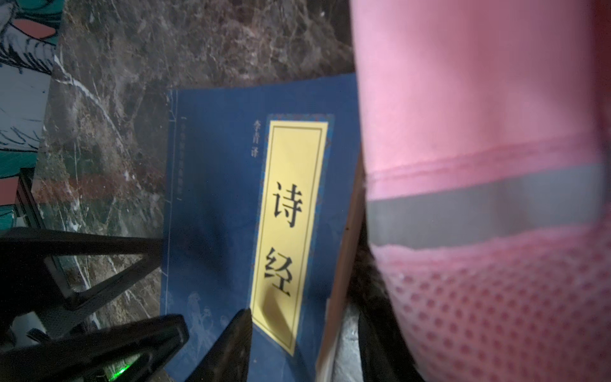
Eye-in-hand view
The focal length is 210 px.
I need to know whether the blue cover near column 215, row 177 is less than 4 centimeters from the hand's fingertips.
no

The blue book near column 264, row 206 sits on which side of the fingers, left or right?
Left!

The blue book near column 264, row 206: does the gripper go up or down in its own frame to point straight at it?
Up

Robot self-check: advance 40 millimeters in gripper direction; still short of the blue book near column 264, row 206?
no

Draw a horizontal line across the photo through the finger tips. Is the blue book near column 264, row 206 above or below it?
Above

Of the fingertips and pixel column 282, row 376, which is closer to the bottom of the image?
Pixel column 282, row 376

